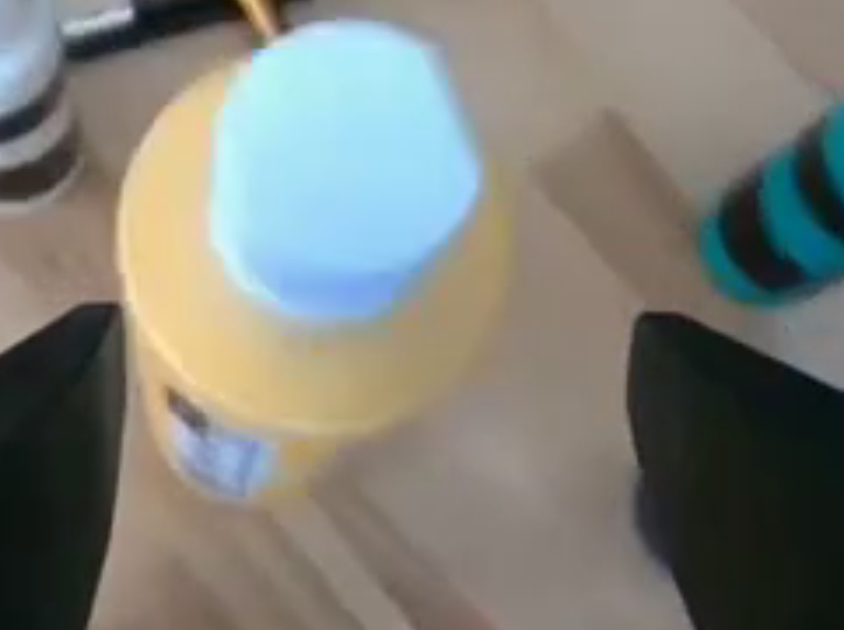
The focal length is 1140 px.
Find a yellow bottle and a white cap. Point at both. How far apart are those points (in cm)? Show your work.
Yellow bottle: at (316, 225), depth ≈ 11.0 cm
White cap: at (344, 162), depth ≈ 11.2 cm
Offset in the image plane ≈ 0.7 cm
Depth offset = 11.2 − 11.0 = 0.2 cm
Distance = √(offset in the image plane² + depth offset²) = √(0.7² + 0.2²) = 0.7 cm
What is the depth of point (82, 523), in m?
0.09
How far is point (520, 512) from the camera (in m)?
0.26
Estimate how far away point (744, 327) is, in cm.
28.3
